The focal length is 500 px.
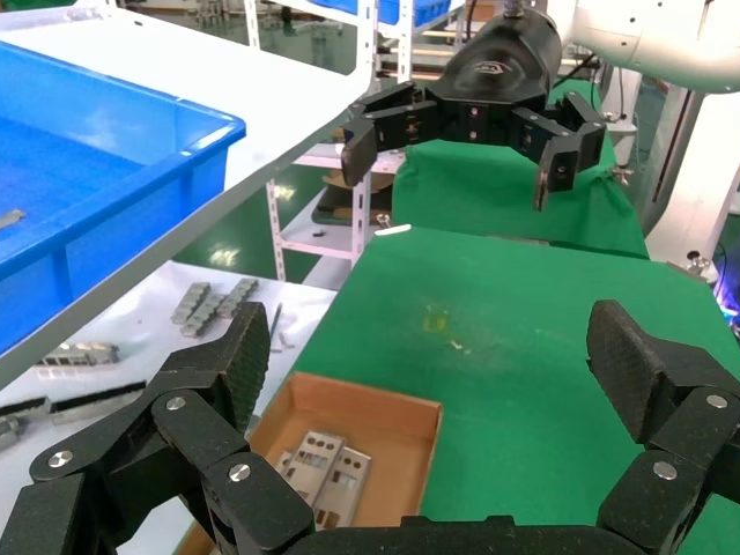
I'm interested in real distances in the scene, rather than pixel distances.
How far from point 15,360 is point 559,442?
1.728 ft

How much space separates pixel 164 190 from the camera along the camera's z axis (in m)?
0.370

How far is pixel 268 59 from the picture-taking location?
798 mm

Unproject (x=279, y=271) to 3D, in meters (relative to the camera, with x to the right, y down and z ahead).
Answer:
(-0.333, -0.023, 1.878)

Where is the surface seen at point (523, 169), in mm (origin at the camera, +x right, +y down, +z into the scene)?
(425, -299, 1377)

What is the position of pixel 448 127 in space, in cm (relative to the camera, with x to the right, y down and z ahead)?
(5.0, -9.5, 31.8)

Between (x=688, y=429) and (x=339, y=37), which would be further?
(x=339, y=37)

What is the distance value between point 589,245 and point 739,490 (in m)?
1.392

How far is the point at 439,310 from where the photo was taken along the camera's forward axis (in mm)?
778

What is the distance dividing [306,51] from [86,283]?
13.680 feet

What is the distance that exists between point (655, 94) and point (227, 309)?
494.3cm

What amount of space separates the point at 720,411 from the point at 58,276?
1.064 feet

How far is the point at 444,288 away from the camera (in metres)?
0.830

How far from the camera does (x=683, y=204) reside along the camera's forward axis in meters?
1.744

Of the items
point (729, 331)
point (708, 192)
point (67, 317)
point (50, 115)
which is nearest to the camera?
point (67, 317)

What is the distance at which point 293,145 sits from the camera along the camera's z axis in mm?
563

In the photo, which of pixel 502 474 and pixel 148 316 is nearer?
pixel 502 474

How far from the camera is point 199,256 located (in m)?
2.244

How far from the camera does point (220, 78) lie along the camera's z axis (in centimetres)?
72.5

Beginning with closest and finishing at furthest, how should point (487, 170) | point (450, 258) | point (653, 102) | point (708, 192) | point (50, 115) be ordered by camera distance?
1. point (50, 115)
2. point (450, 258)
3. point (487, 170)
4. point (708, 192)
5. point (653, 102)

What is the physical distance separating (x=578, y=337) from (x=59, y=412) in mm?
748

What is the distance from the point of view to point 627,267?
888 mm
